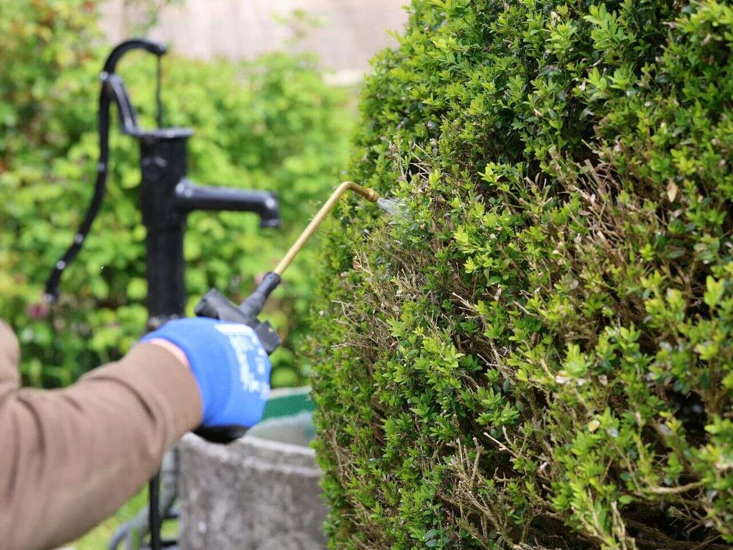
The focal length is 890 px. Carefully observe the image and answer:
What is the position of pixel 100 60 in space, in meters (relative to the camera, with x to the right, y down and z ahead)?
(-1.50, -1.21, 5.00)

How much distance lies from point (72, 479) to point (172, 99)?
394 centimetres

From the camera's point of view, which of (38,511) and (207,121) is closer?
(38,511)

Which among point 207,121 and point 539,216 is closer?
point 539,216

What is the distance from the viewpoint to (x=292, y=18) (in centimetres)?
586

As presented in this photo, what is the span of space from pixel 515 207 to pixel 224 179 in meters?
3.58

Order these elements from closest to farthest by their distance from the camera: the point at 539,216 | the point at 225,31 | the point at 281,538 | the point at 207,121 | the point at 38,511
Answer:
the point at 38,511 < the point at 539,216 < the point at 281,538 < the point at 207,121 < the point at 225,31

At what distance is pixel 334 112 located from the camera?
532 cm

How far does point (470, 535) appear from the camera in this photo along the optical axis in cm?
161

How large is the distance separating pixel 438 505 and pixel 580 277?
0.51 m

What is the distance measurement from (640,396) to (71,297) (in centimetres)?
436

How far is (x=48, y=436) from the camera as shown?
1.18 meters

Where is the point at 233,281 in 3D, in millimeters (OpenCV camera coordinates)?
(-767, 38, 5105)

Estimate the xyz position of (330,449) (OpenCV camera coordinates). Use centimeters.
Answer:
(-8, 39, 200)

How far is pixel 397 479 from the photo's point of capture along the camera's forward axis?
1754mm

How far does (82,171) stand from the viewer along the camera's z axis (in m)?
4.95

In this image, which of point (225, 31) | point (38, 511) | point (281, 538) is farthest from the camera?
point (225, 31)

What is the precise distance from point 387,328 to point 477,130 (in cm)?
42

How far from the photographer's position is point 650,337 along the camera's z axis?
1.37 metres

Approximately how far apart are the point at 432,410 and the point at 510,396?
0.54 feet

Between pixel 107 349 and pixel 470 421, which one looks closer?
pixel 470 421

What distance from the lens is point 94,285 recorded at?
4949mm

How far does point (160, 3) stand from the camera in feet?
18.2
